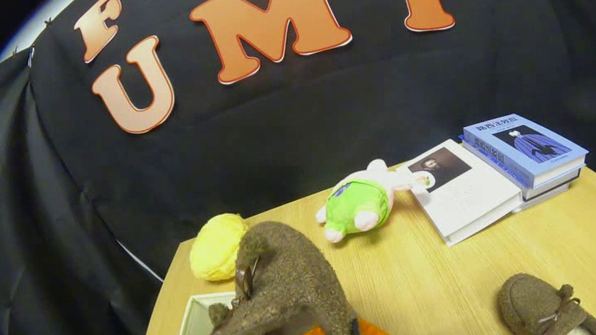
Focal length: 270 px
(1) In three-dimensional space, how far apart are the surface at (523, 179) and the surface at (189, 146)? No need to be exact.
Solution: 0.83m
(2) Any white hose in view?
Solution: no
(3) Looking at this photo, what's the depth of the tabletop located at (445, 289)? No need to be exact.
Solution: 0.31m
